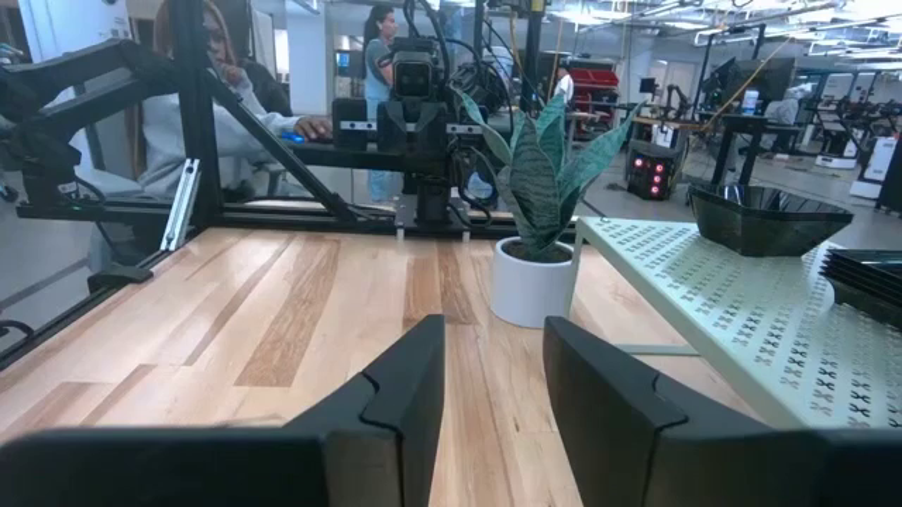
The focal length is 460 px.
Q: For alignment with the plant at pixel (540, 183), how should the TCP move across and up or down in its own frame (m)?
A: You'd move 0.073 m to the right and 0.031 m down.
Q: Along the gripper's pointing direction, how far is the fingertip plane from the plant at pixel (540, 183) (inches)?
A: 13.4 in ahead.
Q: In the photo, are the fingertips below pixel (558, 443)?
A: No.
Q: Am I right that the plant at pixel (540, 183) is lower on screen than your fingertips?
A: No.
